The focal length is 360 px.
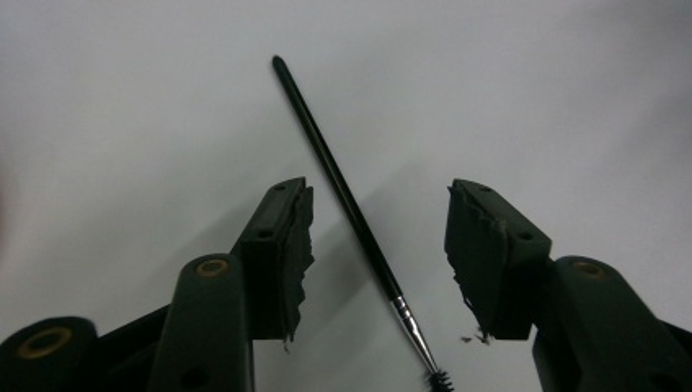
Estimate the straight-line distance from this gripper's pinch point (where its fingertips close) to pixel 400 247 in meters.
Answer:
0.03

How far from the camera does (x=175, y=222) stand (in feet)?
0.45

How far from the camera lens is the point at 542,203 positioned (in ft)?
0.49

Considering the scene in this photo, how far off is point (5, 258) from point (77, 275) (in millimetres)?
27

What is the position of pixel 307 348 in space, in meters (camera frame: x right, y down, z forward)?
(-0.014, 0.056, 0.130)

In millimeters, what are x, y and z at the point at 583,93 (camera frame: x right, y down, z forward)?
(111, -48, 164)

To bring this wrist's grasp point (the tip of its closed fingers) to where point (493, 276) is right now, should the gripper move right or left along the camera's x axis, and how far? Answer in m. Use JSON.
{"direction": "right", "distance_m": 0.022}

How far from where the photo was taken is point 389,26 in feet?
0.55

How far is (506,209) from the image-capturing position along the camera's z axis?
83 mm

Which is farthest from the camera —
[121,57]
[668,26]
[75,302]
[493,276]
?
[668,26]

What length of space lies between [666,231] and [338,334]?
146mm

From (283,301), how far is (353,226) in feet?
0.22

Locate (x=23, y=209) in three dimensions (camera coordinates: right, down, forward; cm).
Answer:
(-12.5, 0.5, 13.6)

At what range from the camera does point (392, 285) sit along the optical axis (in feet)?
0.45

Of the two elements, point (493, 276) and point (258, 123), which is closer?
point (493, 276)

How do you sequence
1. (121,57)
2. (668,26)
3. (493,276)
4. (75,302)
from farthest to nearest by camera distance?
(668,26)
(121,57)
(75,302)
(493,276)

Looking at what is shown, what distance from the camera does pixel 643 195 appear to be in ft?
0.50

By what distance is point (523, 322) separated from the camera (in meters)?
0.08

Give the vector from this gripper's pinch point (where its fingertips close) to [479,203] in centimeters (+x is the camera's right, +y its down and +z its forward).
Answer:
(2.3, -0.6, -2.7)

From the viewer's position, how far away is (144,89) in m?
0.15

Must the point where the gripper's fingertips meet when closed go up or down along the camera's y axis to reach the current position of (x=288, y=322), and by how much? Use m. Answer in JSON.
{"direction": "down", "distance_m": 0.021}

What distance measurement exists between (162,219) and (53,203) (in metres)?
0.04

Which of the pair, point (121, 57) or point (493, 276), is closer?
point (493, 276)

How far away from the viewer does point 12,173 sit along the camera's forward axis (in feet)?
0.46

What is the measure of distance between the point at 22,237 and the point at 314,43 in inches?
5.56

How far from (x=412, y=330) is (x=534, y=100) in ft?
0.38
